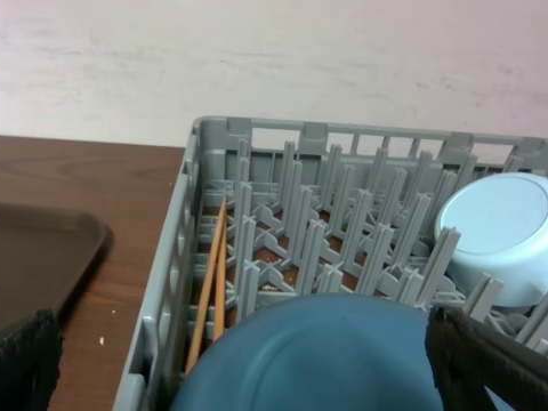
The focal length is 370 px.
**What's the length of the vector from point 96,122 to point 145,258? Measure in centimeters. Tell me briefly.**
Close to 31.5 cm.

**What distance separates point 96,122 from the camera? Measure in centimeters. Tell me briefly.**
56.2 cm or so.

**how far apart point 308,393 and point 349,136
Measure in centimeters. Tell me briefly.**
That's roughly 40.6 cm.

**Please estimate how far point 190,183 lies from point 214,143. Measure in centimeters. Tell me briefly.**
Approximately 13.0 cm.

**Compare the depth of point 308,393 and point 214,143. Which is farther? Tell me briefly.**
Point 214,143 is farther.

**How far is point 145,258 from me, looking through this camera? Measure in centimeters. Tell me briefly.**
Depth: 35.9 cm.

